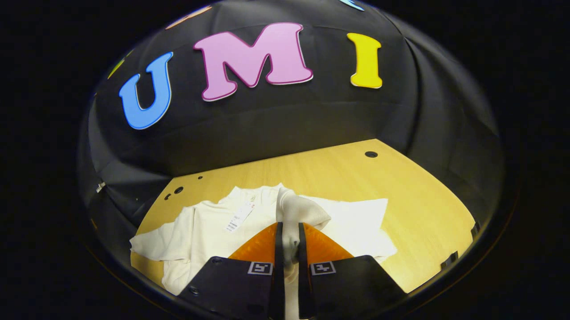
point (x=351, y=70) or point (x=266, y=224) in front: point (x=266, y=224)
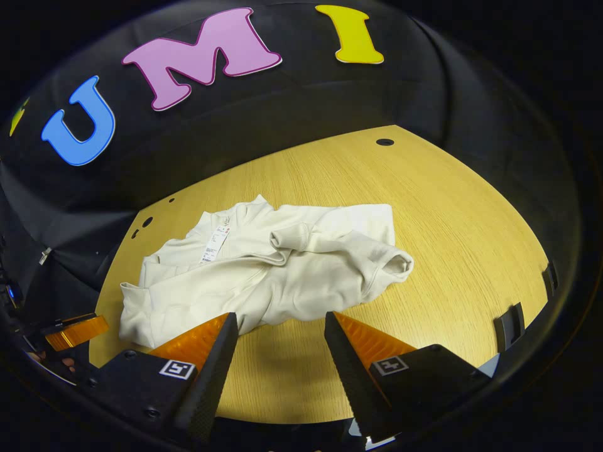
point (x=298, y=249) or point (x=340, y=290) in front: point (x=340, y=290)
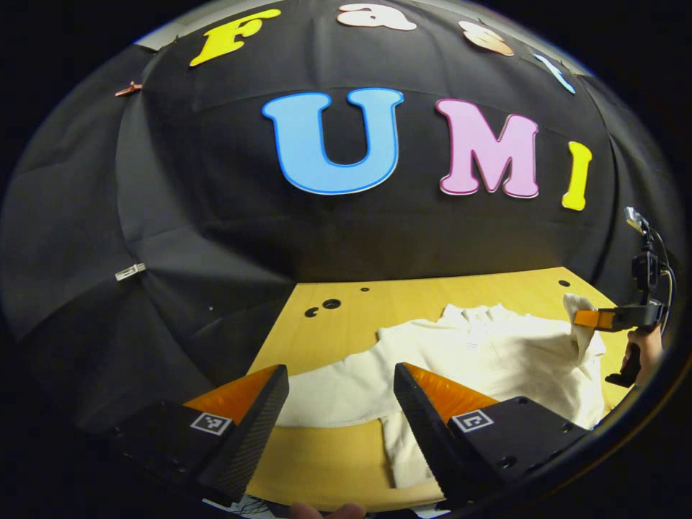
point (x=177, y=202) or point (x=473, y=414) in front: point (x=473, y=414)
